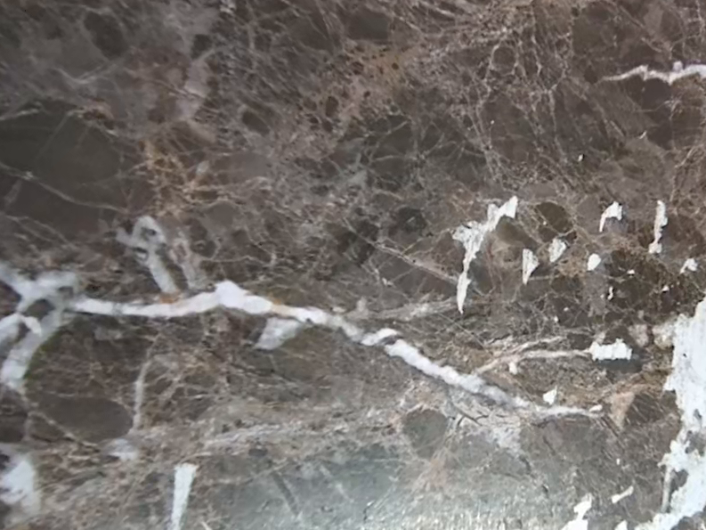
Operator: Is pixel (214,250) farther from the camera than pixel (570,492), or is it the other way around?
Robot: Pixel (570,492)
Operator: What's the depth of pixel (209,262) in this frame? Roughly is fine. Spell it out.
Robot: Eight inches
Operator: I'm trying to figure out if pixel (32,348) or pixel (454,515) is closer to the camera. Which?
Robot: Pixel (32,348)
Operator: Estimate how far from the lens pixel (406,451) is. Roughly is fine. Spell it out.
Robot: Eight inches
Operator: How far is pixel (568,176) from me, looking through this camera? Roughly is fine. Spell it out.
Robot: Eight inches
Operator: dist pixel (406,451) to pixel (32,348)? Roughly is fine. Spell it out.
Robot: Four inches
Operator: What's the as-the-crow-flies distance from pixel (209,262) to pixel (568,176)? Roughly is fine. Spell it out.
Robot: Five inches
